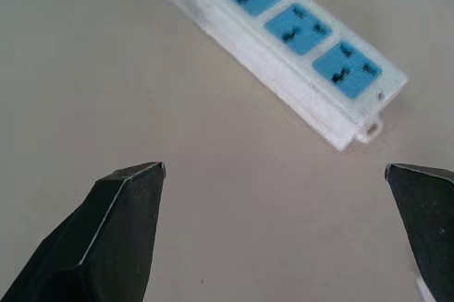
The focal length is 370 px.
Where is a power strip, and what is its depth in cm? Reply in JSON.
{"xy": [326, 73], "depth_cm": 21.8}
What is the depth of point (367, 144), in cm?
24.4
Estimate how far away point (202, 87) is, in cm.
24.4
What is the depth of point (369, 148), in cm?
24.3
